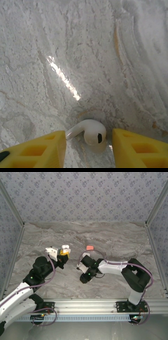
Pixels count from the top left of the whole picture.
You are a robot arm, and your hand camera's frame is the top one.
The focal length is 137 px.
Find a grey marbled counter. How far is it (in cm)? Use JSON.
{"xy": [80, 52], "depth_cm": 9.4}
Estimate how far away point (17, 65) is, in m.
0.113
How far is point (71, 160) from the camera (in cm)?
10.9
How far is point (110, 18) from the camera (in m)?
0.085
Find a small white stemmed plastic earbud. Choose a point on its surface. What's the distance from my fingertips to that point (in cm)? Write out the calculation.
Where the fingertips would meet: pixel (89, 135), depth ≈ 9.4 cm
Small white stemmed plastic earbud: pixel (92, 132), depth ≈ 8.7 cm
Ahead = object depth − fingertip depth = 8.7 − 9.4 = -0.7 cm
Right of the fingertips ≈ 0.2 cm
Down from the fingertips ≈ -0.5 cm
Distance = √(ahead² + right² + down²) = √((-0.7)² + 0.2² + (-0.5)²) = 0.9 cm
